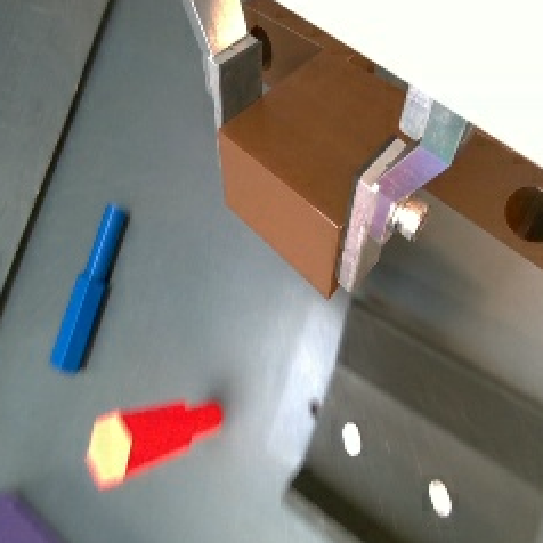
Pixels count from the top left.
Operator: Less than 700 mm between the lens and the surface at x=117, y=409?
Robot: Yes
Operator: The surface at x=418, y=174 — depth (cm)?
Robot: Roughly 10.2 cm.
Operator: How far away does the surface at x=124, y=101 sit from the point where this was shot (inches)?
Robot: About 11.9 in from the camera.
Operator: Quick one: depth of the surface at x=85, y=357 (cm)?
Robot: 27.9 cm or so.
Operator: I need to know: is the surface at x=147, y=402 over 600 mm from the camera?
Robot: No
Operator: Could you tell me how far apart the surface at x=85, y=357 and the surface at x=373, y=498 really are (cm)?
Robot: About 22.3 cm apart.
